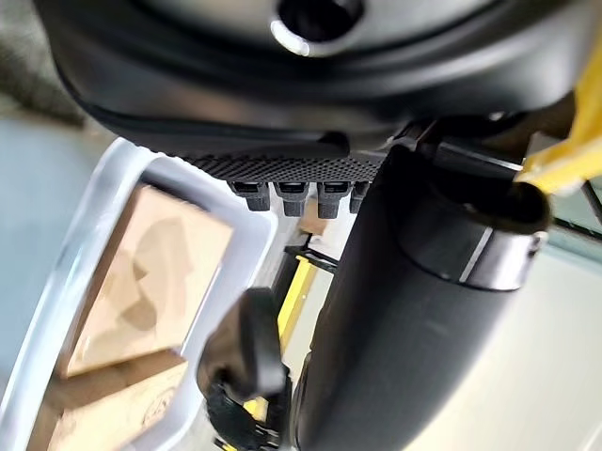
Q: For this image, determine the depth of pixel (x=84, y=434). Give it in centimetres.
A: 41 cm
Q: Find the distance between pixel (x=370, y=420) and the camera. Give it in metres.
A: 0.08 m
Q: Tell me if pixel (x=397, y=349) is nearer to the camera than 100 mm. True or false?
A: True
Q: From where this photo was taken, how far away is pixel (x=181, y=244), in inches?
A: 20 in
